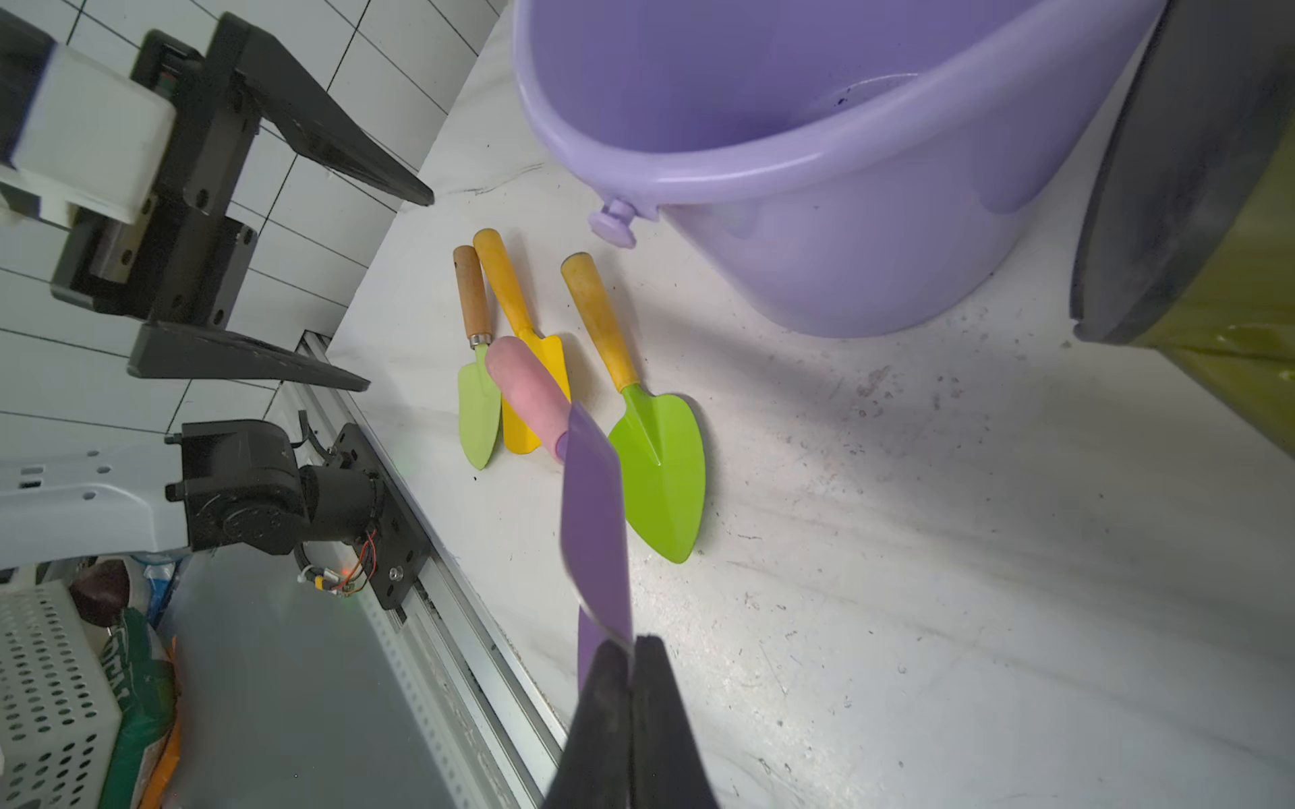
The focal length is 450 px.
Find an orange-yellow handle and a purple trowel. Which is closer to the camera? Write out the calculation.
Orange-yellow handle: at (587, 288), depth ≈ 33.4 cm
Purple trowel: at (595, 554), depth ≈ 10.4 cm
Comparison: 10.4 < 33.4
Closer to the camera: purple trowel
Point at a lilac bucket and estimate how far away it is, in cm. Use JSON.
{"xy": [847, 141], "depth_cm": 9.7}
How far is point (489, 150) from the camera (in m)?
0.49
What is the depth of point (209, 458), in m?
0.32
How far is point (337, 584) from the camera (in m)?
0.43
